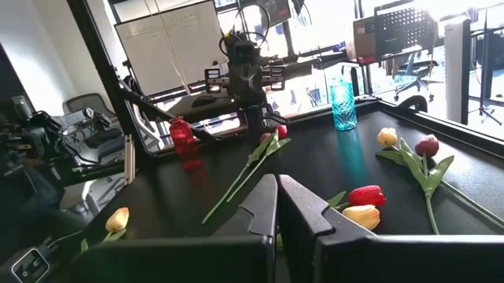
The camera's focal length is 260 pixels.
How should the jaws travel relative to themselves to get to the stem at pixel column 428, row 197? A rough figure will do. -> right 22 centimeters, down 13 centimeters and forward 19 centimeters
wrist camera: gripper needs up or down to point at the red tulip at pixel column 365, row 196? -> down
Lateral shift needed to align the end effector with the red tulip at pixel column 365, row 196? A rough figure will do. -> right 13 centimeters
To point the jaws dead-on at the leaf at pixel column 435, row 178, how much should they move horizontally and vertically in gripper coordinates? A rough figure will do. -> right 24 centimeters and down 12 centimeters
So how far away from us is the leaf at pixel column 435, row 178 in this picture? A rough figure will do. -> 36 centimeters
